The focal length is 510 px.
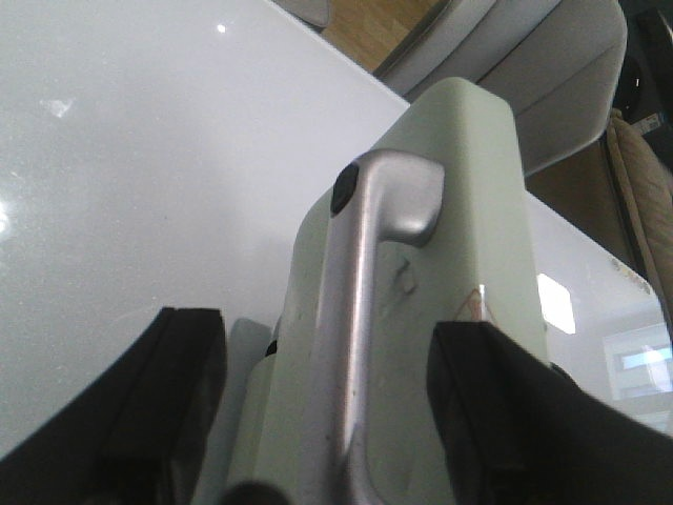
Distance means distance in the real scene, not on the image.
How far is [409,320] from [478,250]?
37 mm

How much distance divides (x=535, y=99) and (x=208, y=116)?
917 mm

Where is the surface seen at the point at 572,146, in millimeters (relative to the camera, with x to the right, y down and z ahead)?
(518, -181, 1143)

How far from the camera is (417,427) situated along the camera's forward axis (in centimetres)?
17.3

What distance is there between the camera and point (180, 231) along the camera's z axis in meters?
0.390

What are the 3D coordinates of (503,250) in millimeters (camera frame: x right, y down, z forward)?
(62, 8, 195)

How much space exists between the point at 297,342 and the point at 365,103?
1.346 ft

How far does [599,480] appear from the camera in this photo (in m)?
0.067

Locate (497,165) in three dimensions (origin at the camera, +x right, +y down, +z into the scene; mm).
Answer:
(70, -27, 224)

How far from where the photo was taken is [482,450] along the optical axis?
0.257ft

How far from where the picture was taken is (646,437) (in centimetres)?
7.4

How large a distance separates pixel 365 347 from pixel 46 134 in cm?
30.1

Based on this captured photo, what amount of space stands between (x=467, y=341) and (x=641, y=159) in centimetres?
173.3

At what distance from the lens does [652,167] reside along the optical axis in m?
1.568

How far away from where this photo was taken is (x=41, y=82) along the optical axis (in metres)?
0.367

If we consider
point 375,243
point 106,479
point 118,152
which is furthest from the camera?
point 118,152

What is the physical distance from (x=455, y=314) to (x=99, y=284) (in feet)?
0.825

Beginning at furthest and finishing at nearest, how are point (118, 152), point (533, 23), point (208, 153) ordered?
point (533, 23)
point (208, 153)
point (118, 152)

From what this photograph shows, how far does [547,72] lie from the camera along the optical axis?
112.4 cm

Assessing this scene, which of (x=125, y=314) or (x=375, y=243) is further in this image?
(x=125, y=314)

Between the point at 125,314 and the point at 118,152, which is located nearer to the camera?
the point at 125,314

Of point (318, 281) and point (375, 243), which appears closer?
point (375, 243)

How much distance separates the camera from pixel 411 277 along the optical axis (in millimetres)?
206
